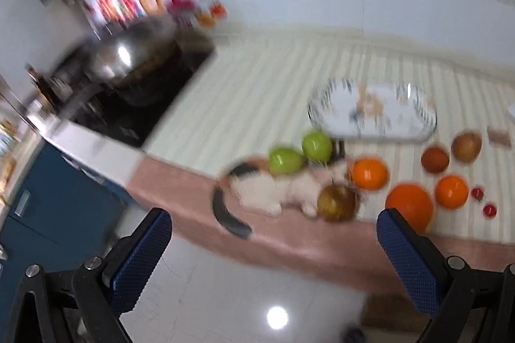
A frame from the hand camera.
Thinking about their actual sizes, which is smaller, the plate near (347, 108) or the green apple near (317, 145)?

the green apple

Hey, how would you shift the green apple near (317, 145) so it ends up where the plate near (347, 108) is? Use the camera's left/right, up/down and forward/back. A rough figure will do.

right: 0.08 meters; up: 0.08 meters; forward: 0.09 meters

